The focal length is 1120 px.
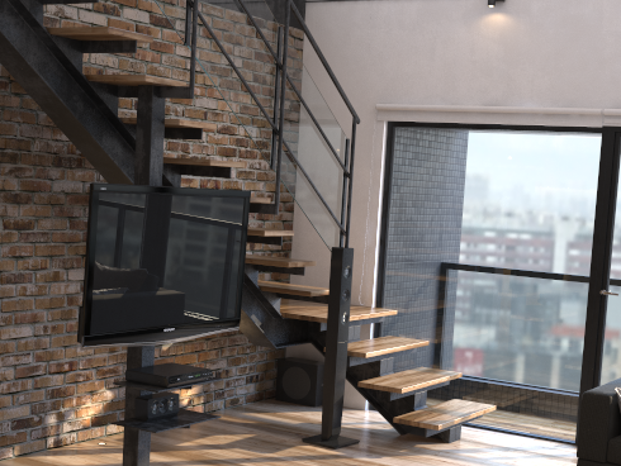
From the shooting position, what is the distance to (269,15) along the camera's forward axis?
20.1 ft

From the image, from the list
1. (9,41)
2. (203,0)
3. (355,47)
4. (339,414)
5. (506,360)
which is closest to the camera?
(9,41)

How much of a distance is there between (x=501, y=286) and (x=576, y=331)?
59 centimetres

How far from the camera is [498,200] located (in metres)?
7.45

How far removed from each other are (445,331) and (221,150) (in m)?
1.95

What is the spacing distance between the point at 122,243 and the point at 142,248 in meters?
0.15

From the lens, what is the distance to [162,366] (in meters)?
5.70

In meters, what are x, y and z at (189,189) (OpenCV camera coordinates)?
(-0.60, -0.21, 5.64)

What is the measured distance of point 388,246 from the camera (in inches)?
311

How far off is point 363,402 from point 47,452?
250 centimetres

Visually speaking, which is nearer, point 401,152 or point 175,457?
point 175,457

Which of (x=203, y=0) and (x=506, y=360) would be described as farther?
(x=506, y=360)

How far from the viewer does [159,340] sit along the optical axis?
219 inches

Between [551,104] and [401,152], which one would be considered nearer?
[551,104]

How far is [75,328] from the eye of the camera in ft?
21.0

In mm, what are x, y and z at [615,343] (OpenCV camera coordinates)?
(1935, 703, 7037)

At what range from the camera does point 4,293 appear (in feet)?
19.5

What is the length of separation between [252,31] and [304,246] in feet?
8.13

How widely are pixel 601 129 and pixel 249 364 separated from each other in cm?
287

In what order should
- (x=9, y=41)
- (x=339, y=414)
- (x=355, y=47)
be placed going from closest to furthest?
1. (x=9, y=41)
2. (x=339, y=414)
3. (x=355, y=47)

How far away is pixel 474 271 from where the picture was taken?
7540 millimetres

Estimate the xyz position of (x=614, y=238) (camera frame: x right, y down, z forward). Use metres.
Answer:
(1.92, 0.04, 7.05)

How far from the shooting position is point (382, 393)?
733 cm
